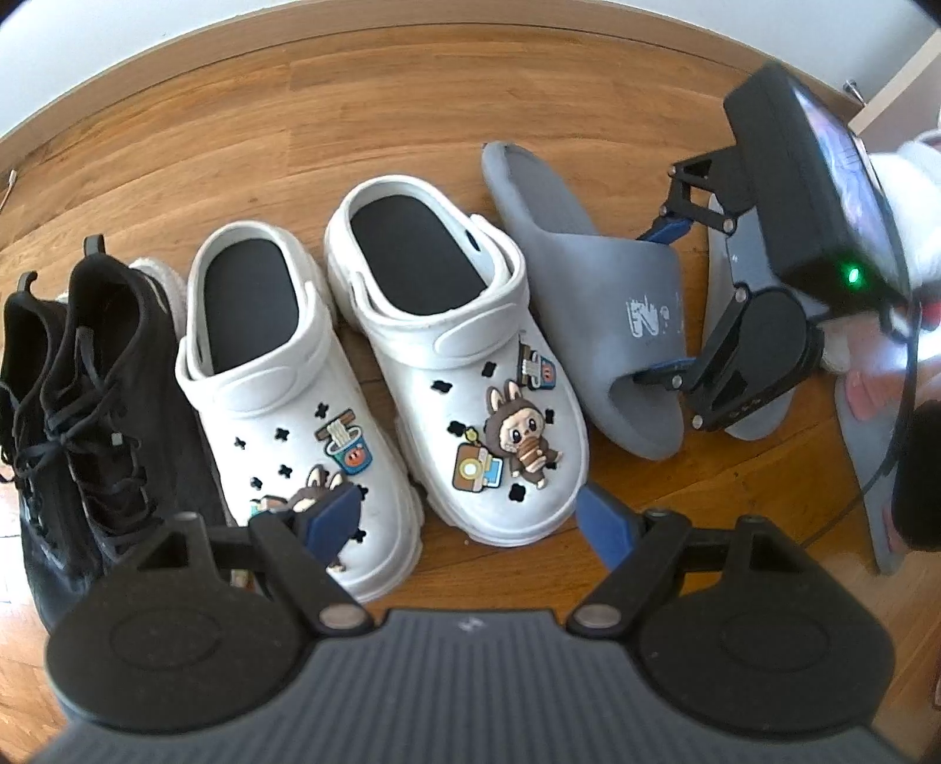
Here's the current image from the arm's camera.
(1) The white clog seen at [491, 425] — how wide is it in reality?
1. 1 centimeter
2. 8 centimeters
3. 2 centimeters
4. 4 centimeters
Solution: 2
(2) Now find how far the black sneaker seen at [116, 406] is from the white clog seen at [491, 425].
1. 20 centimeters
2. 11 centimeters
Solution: 1
